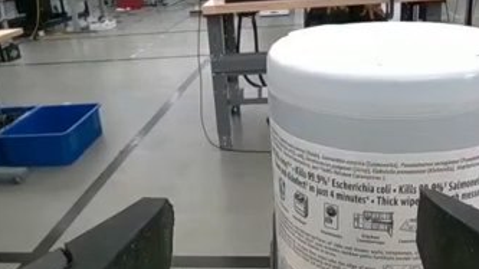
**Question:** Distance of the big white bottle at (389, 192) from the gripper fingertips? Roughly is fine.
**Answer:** about 8 cm

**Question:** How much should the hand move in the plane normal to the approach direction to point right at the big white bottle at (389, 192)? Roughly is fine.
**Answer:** right by 4 cm / down by 3 cm

